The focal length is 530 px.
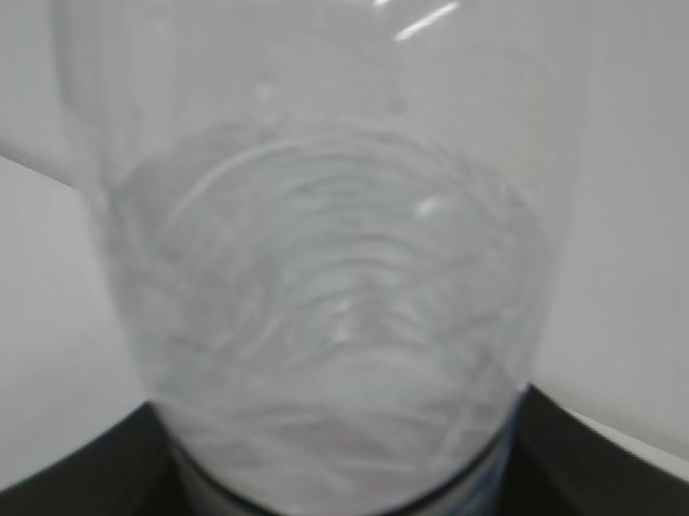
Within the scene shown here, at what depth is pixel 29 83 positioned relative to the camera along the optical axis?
529mm

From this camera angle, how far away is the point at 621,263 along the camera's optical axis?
32.8cm

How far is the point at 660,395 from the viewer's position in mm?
354

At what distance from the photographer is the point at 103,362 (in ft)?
1.22

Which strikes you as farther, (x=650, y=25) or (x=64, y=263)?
(x=64, y=263)

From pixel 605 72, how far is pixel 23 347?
1.348ft

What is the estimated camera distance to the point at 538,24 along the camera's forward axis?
29.1cm

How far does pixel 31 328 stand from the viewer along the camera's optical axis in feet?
1.28

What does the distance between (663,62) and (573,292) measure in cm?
15.0

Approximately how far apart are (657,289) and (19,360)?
1.369 ft

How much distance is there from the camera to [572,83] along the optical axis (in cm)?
29.9

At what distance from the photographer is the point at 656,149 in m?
0.29

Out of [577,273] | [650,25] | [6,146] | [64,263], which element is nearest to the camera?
[650,25]

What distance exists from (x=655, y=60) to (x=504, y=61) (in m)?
0.07

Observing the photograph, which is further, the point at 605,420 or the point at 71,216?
the point at 71,216

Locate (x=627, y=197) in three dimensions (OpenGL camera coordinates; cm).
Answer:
(16.3, 2.4, -31.0)

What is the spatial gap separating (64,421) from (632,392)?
36.9 cm

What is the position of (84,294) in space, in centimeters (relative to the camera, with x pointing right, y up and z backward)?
(-21.2, -4.5, -43.0)

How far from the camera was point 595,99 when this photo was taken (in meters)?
0.29

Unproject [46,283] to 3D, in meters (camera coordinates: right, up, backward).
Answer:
(-0.245, -0.036, -0.434)

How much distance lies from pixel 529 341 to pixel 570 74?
183mm

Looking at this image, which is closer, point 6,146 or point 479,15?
point 479,15

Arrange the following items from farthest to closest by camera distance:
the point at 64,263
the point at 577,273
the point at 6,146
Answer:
the point at 6,146 → the point at 64,263 → the point at 577,273
